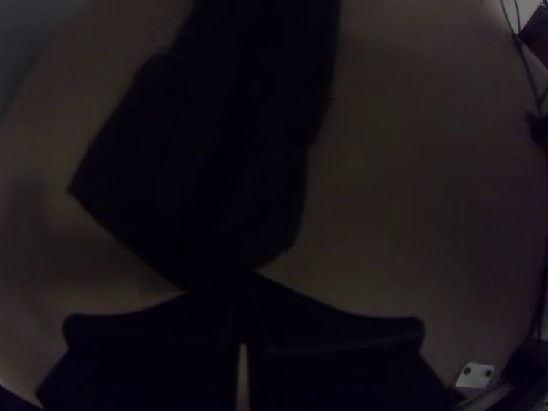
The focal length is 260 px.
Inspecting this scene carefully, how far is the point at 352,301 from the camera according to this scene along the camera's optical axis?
6.88 inches

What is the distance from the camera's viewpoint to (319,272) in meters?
0.18

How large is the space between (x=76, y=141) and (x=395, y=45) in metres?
0.35

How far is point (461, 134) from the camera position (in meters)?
0.20

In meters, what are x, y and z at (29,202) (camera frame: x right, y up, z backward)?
(-0.269, 0.005, -0.197)

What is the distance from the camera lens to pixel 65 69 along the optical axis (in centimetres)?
23.4

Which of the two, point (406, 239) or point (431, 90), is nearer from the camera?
point (406, 239)

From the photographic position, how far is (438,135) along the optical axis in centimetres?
20.0

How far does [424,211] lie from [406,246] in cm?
3.4

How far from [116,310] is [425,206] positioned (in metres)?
0.27

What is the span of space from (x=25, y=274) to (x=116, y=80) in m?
0.24

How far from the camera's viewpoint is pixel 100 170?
177 mm

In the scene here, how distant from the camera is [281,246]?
183mm

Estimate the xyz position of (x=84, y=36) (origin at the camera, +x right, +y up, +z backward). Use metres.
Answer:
(-0.265, 0.252, -0.247)

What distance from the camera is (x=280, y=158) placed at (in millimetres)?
183

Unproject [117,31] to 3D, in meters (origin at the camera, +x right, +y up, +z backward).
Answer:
(-0.195, 0.232, -0.241)

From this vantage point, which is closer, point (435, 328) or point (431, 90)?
point (435, 328)

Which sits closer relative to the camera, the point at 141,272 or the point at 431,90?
the point at 141,272

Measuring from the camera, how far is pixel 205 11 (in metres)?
0.22

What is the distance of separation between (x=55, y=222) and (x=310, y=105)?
260 millimetres

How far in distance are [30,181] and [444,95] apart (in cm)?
45.7
